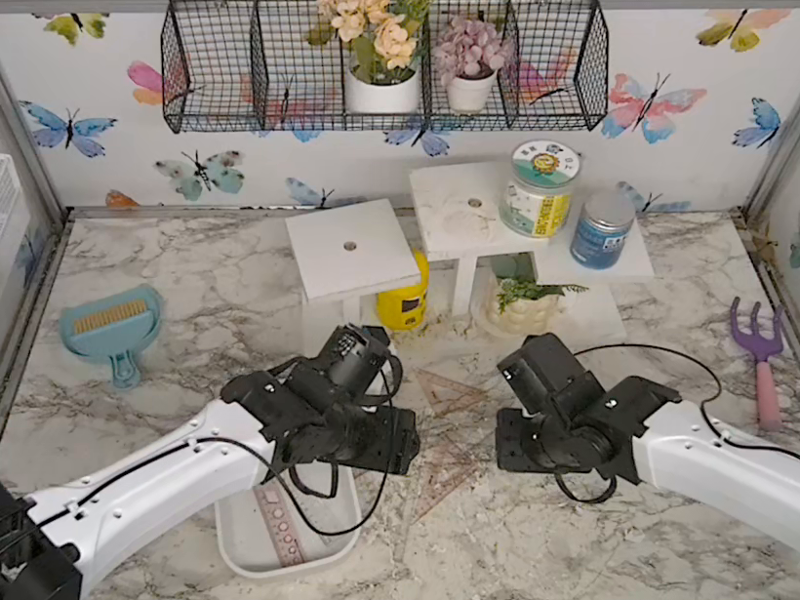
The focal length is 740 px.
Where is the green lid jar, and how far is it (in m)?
(538, 198), 0.841 m
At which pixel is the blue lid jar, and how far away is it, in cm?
(598, 237), 90.4 cm
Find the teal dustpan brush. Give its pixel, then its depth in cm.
(100, 331), 107.3 cm
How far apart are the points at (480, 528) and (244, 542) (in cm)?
28.7
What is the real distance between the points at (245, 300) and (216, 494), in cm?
59.5
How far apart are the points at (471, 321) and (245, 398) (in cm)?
54.1
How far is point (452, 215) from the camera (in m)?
0.915
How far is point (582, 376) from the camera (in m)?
0.680
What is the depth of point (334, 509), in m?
0.913
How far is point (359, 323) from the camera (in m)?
1.071
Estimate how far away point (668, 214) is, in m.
1.247
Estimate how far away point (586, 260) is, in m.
0.943
